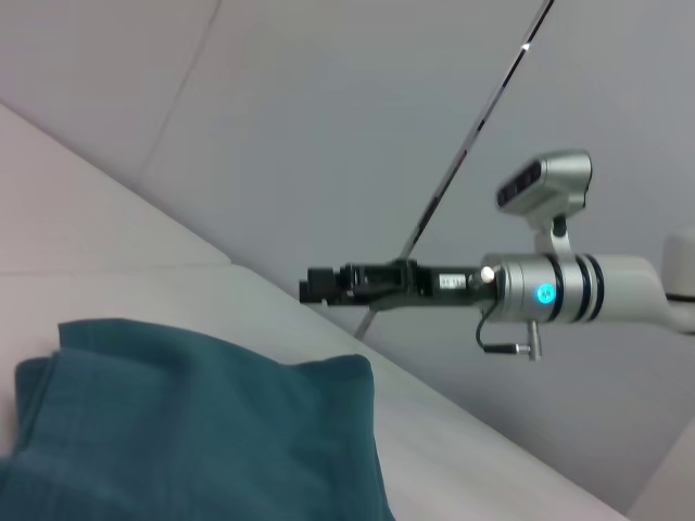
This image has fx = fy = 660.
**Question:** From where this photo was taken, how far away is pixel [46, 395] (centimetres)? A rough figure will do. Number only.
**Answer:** 31

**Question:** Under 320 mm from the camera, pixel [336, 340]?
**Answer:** No

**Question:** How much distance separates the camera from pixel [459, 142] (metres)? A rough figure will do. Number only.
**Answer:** 0.80

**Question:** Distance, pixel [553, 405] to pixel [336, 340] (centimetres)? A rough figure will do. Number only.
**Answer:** 27

